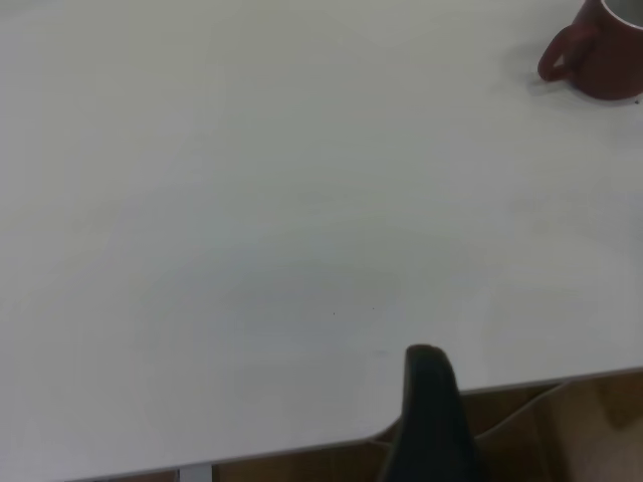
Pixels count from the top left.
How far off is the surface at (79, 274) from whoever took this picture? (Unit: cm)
51

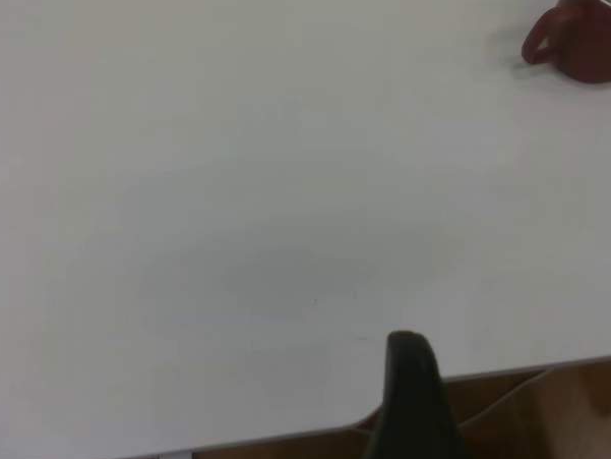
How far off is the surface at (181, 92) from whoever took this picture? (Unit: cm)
58

